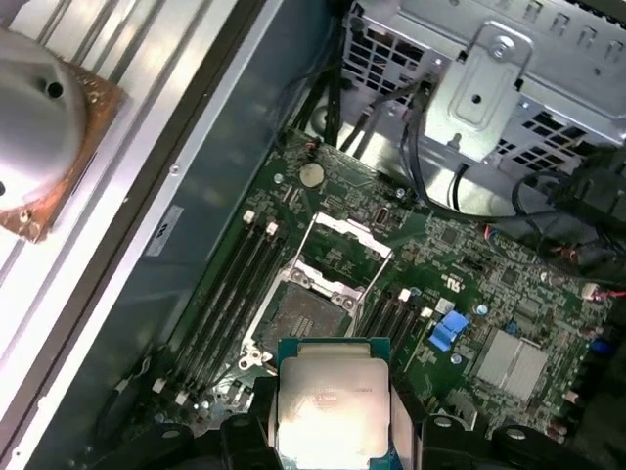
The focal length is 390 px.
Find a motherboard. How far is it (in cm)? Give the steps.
Pixel: (331, 250)
Edge pixels: (208, 266), (557, 439)
Size in pixels = √((557 - 208)² + (439 - 266)²) = 390 px
Actual size ≈ 30.8 cm
Distance = focal length · actual size / size in pixels = 390 · 30.8 / 390 = 30.8 cm
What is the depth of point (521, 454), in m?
0.098
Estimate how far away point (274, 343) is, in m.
0.309
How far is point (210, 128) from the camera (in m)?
0.173
